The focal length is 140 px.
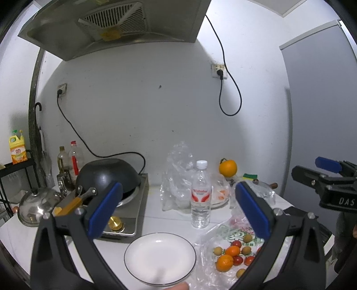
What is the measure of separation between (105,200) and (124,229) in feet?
0.991

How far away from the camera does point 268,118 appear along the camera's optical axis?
0.732 meters

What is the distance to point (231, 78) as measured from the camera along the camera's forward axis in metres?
0.686

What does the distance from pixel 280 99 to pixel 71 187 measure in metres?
1.431

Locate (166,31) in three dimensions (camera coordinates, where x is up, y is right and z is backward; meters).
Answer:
(0.617, -0.059, -0.554)

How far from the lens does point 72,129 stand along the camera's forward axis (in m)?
0.653

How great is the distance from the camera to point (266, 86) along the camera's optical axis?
0.705 metres

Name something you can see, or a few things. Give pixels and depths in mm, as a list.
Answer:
- empty white plate (160, 256): 265 mm

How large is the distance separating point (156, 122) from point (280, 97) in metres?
0.865

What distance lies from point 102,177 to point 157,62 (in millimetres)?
633

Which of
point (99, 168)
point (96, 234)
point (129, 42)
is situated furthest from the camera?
point (129, 42)

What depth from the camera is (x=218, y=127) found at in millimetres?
718

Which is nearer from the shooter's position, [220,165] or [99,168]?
[99,168]

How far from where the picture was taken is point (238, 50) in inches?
26.07

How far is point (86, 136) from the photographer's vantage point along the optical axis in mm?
672

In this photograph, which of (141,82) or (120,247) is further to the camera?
(141,82)

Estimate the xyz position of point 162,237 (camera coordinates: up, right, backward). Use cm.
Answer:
(-26.7, -4.1, -32.5)

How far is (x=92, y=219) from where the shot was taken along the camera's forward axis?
2.44 inches
